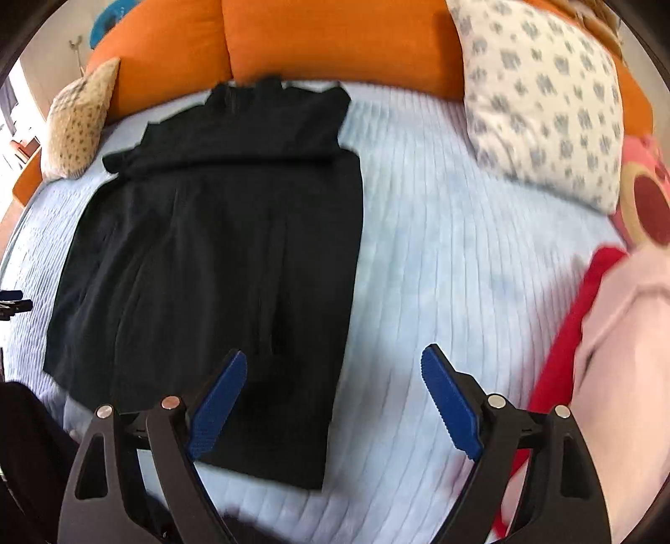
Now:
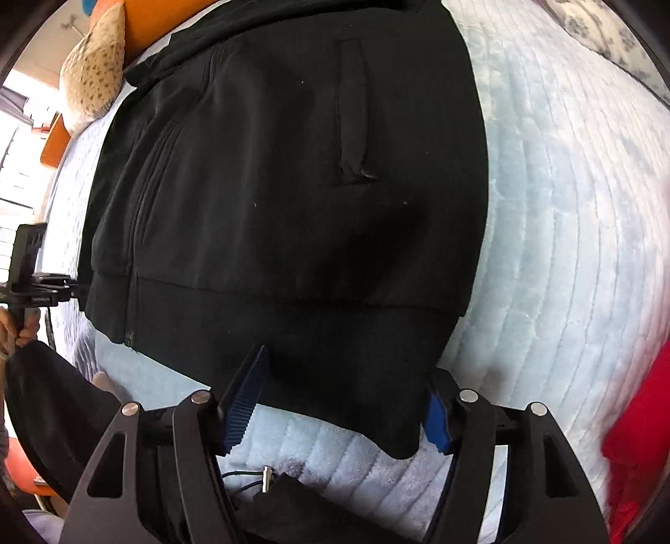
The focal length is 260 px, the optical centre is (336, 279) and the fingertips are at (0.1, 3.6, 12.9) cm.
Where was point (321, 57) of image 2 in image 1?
[257, 225]
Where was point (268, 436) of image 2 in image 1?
[216, 487]
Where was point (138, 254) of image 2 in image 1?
[119, 361]
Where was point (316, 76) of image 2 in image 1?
[252, 248]
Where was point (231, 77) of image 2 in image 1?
[190, 224]
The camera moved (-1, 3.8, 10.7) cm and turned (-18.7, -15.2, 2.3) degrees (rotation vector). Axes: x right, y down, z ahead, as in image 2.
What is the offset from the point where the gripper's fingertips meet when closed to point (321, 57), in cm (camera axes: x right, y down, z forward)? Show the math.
Same point in image 1: (257, 225)
Lens distortion: too large to triangulate
Estimated depth ≈ 15.2 cm
Right of the camera ≈ -1.2 cm
Down from the camera ≈ -18.0 cm
From the fingertips = (right, down, depth) − fingertips = (-1.2, -18.0, 15.2) − (0.1, 3.6, 12.9) = (-1.3, -21.6, 2.3) cm
Between the fingers? no
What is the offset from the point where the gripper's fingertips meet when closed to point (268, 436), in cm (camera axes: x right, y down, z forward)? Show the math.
Same point in image 1: (216, 487)
Lens distortion: too large to triangulate
Estimated depth ≈ 13.5 cm
Right of the camera ≈ -4.2 cm
Down from the camera ≈ 9.6 cm
From the fingertips = (right, down, depth) − fingertips = (-4.2, 9.6, 13.5) − (0.1, 3.6, 12.9) = (-4.3, 6.0, 0.6) cm
Between the fingers? no
